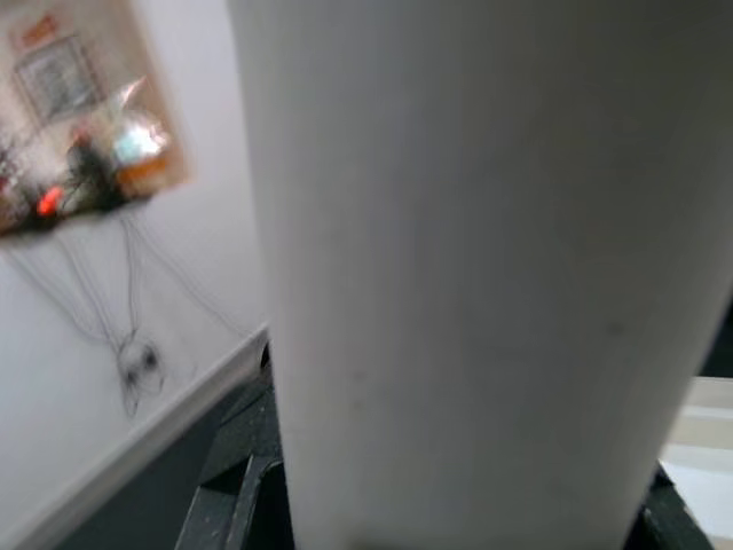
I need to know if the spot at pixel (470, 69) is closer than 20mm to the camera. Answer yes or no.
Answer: no
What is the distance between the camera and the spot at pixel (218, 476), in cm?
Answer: ~6.5cm
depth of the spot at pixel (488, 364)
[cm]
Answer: ~4.8cm
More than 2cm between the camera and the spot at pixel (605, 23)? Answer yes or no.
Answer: yes
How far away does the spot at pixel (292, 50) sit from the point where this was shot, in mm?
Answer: ~42mm
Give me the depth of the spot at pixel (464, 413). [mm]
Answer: ~50mm
